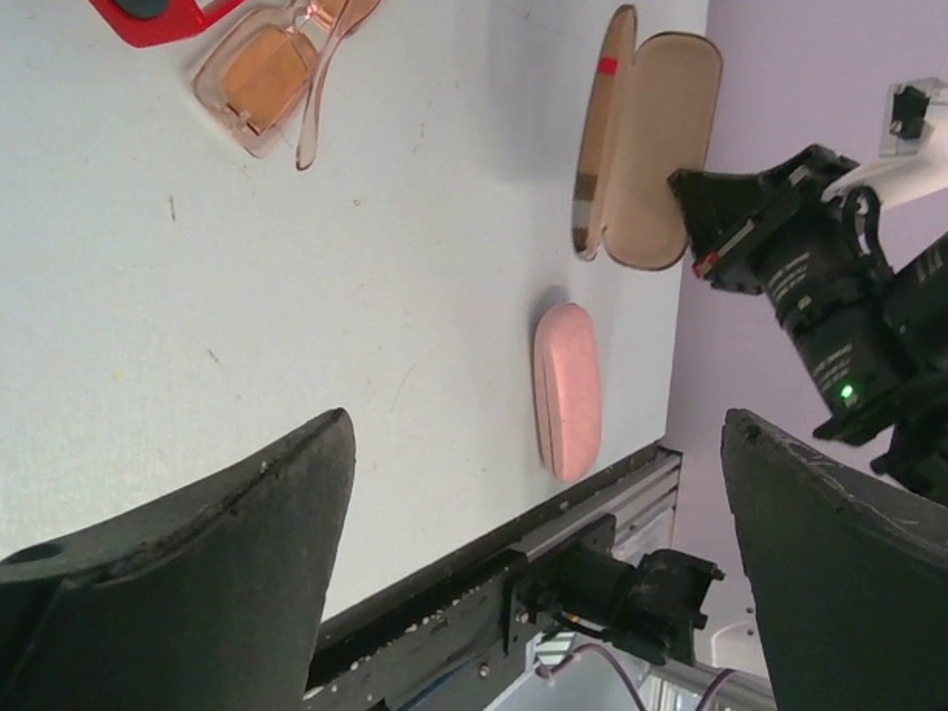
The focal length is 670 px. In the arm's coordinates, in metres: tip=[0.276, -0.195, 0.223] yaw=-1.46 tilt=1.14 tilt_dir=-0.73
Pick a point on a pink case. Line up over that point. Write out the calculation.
Pink case: pixel (566, 355)
Going straight down, the gripper lands at: (76, 322)
Gap right in the picture ≈ 0.339 m
Gap up in the picture ≈ -0.086 m
Picture right, in the arm's axes = (cos(yaw), sin(yaw)) = (cos(-1.46), sin(-1.46)) = (0.111, -0.994)
Picture up, in the arm's axes = (-sin(yaw), cos(yaw)) = (0.994, 0.111)
Move = gap right × picture right + gap up × picture up = 0.339 × (0.111, -0.994) + (-0.086) × (0.994, 0.111) = (-0.048, -0.347) m
New position = tip + move = (0.276, -0.195) + (-0.048, -0.347) = (0.228, -0.542) m
Length of the move = √((-0.048)² + (-0.347)²) = 0.350 m
Lined up before moving (within 0.02 m)? 0.350 ≥ 0.02, so no
